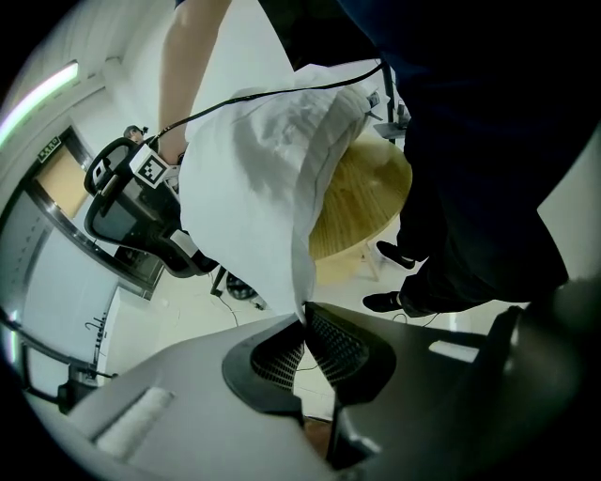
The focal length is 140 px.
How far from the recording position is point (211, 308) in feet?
3.420

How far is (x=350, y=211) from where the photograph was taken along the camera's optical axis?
0.224 meters

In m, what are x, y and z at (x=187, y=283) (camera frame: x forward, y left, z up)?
(1.349, 1.356, -0.560)

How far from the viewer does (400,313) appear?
2.104 feet

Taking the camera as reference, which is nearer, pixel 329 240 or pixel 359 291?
pixel 329 240

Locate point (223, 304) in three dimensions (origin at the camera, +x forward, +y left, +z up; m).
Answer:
(1.028, 0.670, -0.581)

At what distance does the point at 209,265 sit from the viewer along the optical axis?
29.73 inches

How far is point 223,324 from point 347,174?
1267 millimetres

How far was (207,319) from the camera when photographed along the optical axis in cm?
98.9

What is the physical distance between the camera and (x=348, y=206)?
0.232m

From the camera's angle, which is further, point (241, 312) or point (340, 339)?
point (241, 312)

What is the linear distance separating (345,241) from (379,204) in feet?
0.297

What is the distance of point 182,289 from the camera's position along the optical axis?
1313 millimetres

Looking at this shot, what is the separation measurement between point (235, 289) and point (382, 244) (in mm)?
998

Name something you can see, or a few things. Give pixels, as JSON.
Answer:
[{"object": "white cloth", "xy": [254, 178]}]

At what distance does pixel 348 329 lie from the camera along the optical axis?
0.067m

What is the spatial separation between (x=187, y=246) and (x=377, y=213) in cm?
81.8

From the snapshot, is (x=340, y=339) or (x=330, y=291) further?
(x=330, y=291)
